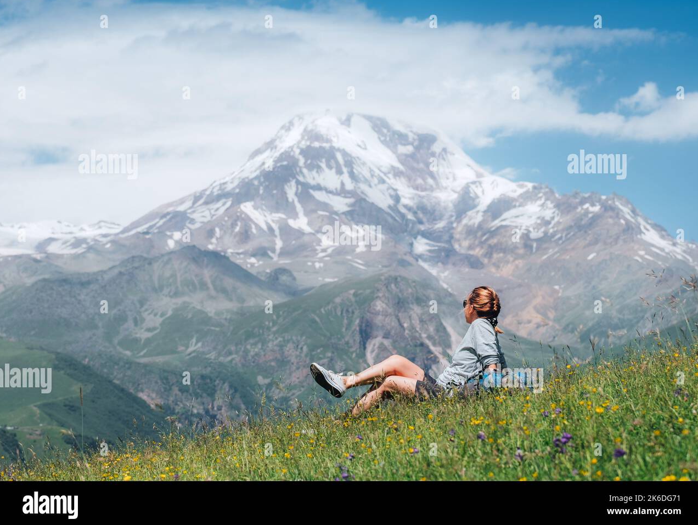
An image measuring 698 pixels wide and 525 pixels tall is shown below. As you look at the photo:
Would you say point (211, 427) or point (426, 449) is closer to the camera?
point (426, 449)

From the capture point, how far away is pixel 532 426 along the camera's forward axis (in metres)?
6.32

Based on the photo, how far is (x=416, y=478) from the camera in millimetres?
5714

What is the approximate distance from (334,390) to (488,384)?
272 centimetres

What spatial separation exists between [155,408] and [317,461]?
4.53 meters

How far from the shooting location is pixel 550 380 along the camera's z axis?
29.8ft

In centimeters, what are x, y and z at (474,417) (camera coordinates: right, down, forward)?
(139, 171, 716)

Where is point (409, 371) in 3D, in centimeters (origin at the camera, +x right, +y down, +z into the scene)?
(99, 178, 1065)

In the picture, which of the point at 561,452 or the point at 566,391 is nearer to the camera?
the point at 561,452

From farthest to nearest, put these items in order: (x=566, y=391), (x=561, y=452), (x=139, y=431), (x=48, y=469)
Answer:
(x=139, y=431) > (x=48, y=469) > (x=566, y=391) > (x=561, y=452)

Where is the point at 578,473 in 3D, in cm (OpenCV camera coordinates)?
(181, 166, 512)

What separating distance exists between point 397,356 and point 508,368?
1761 millimetres

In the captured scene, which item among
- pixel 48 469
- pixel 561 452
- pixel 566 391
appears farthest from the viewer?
pixel 48 469

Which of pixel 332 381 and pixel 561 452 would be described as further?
pixel 332 381

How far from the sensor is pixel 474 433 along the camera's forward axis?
657cm

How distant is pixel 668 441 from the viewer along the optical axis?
5443 mm

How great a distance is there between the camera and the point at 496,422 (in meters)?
6.70

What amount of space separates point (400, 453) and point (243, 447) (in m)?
2.73

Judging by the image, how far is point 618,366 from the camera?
892cm

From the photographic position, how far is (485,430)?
652cm

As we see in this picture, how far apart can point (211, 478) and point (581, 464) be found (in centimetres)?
373

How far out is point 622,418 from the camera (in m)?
6.14

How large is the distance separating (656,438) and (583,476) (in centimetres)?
99
